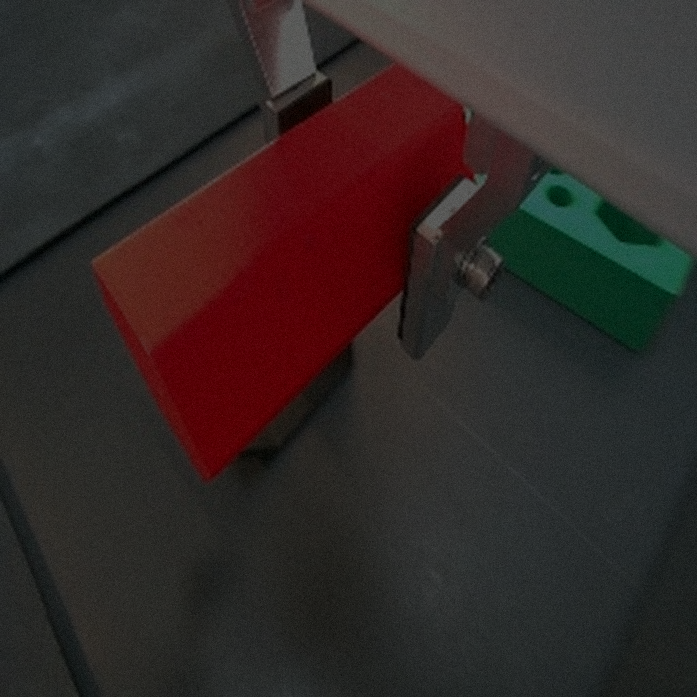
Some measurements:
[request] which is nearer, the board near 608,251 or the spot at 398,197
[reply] spot at 398,197
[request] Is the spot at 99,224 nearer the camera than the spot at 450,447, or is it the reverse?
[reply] spot at 450,447
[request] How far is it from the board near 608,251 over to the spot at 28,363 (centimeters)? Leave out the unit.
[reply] 45.6
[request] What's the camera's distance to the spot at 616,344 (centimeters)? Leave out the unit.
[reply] 32.6
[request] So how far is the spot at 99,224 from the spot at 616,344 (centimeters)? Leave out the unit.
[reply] 47.7
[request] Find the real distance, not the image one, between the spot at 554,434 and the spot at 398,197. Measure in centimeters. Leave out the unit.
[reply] 21.8
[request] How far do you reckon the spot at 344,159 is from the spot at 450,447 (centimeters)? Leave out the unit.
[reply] 20.0
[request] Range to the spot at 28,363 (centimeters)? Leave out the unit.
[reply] 34.6
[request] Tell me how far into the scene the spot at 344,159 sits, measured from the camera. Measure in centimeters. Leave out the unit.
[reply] 13.3
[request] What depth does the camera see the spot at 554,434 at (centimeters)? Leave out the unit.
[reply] 29.3
